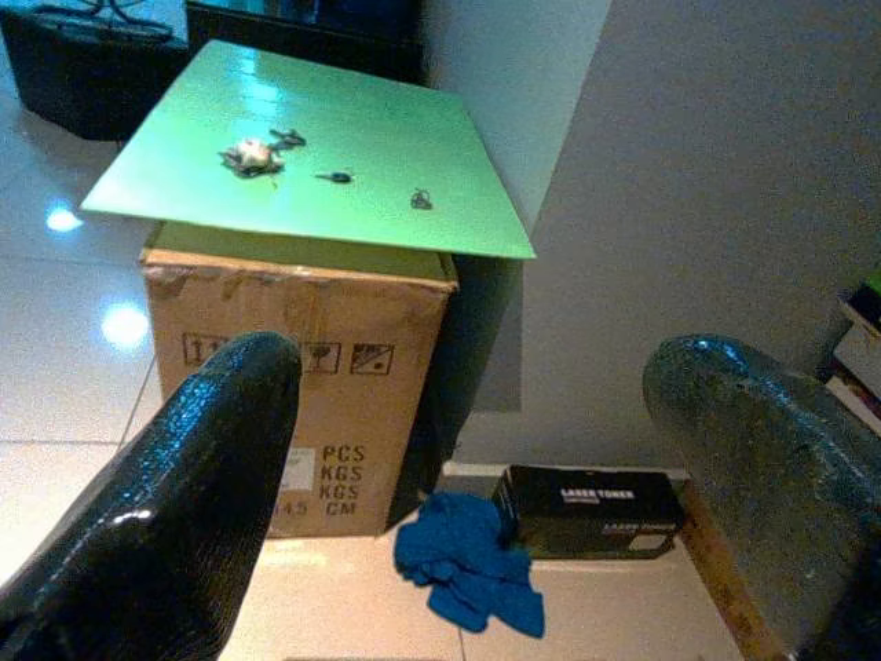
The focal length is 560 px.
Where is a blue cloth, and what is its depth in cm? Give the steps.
Pixel: (450, 551)
Opposite edges: (420, 509), (531, 635)
Size in the image = sqrt((531 - 420)^2 + (635 - 509)^2) = 168 px
Physical size ≈ 25.2 cm
Distance from the camera = focal length * physical size / size in the image = 560 * 25.2 / 168 = 84.0 cm
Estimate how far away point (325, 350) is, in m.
0.625
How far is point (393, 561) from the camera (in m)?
0.885
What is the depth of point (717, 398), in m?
0.083
